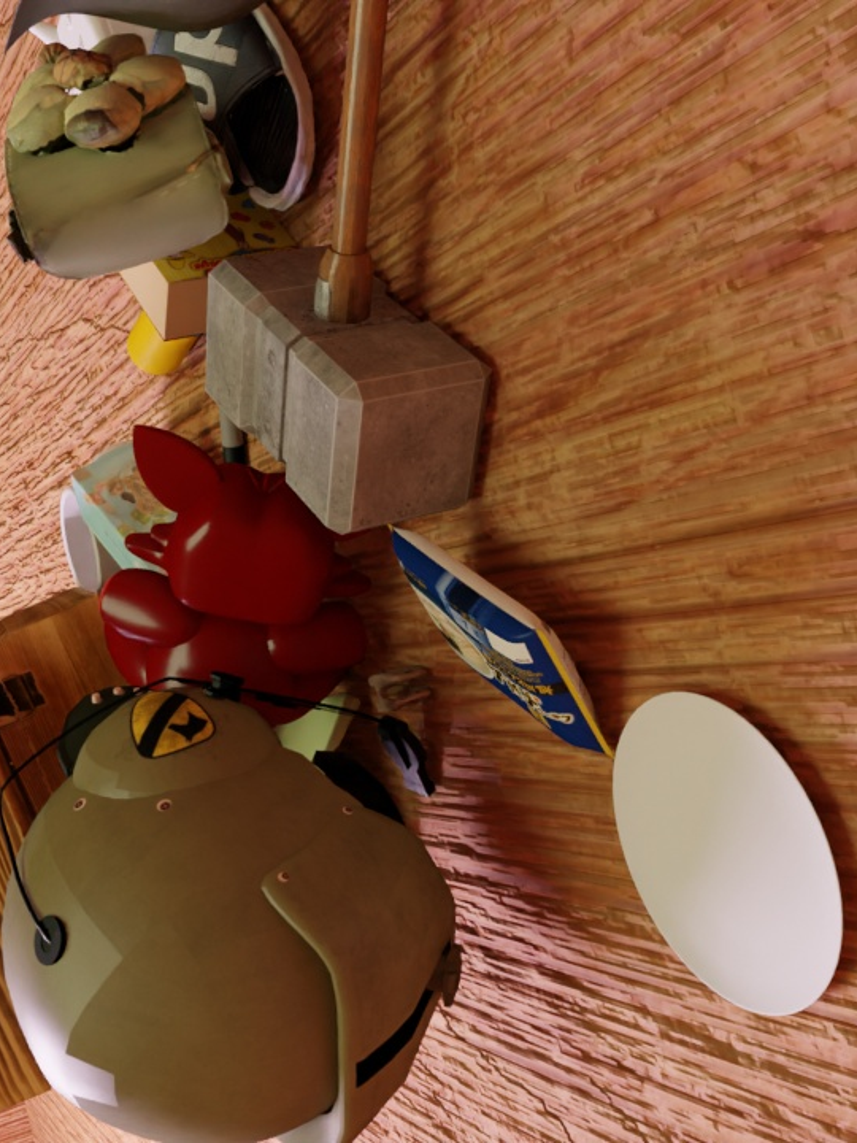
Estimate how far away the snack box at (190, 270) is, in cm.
88.0
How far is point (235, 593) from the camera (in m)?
0.791
